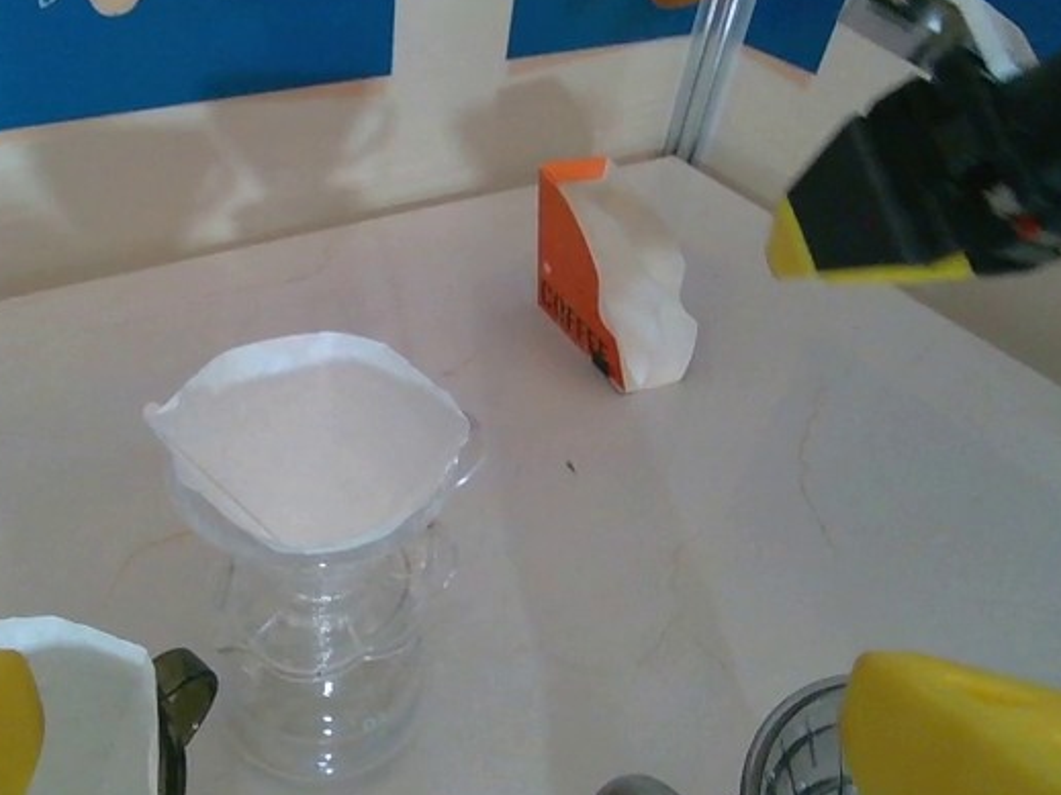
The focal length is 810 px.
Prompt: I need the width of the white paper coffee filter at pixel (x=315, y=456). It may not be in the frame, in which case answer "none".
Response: 3.7 inches

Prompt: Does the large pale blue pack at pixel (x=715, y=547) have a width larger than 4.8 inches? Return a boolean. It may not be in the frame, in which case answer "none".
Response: none

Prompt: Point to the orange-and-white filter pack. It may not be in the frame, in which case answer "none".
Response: (x=612, y=303)

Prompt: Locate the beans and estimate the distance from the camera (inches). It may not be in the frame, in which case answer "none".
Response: none

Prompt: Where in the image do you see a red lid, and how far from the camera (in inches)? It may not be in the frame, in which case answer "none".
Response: none

